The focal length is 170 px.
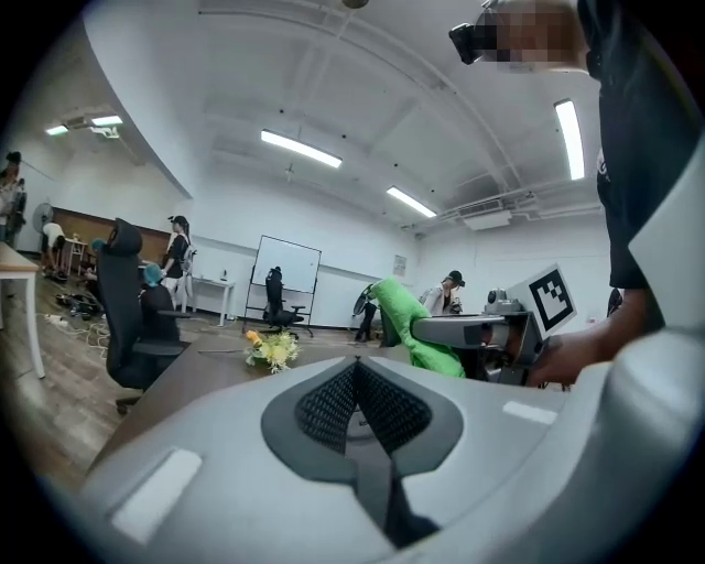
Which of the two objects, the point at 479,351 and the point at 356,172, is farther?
the point at 356,172

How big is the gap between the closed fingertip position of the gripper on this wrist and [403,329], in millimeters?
87

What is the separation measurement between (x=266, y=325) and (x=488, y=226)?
494.4cm

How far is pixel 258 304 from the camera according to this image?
286.3 centimetres

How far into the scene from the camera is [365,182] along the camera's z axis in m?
3.182

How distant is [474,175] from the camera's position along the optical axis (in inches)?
93.86

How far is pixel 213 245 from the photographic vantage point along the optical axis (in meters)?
2.549

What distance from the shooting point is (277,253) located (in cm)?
288.8

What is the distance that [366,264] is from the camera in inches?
161.34

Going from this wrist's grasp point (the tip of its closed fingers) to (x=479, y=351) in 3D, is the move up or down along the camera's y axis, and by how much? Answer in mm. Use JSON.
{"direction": "down", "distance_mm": 33}

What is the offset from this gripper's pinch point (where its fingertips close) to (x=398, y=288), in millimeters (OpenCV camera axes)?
(44, -39, 89)

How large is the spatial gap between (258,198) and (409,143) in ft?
9.662

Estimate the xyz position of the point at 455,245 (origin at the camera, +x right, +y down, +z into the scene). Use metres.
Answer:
(2.553, -0.807, 3.840)

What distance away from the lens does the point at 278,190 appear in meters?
3.050

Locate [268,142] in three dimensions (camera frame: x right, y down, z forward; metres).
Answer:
(-1.542, -2.373, 2.262)

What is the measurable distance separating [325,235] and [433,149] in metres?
2.654

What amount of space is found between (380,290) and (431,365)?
9.8cm

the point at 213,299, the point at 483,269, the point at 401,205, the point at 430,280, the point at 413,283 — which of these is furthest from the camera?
the point at 413,283

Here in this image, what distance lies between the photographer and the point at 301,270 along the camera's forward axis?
3.128m

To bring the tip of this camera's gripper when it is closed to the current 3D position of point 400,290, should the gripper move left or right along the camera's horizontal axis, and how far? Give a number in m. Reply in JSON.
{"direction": "right", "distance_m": 0.047}

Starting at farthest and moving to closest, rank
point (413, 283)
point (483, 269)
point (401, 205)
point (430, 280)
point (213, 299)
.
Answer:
point (413, 283) → point (430, 280) → point (401, 205) → point (483, 269) → point (213, 299)

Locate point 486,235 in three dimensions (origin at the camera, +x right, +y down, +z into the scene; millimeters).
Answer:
(2973, -944, 3152)

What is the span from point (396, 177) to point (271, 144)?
2.410 metres

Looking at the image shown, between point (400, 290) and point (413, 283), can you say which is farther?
point (413, 283)

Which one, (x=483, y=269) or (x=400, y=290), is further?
(x=483, y=269)

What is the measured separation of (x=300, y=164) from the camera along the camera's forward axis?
9.221 ft

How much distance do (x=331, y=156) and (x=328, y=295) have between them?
269.5cm
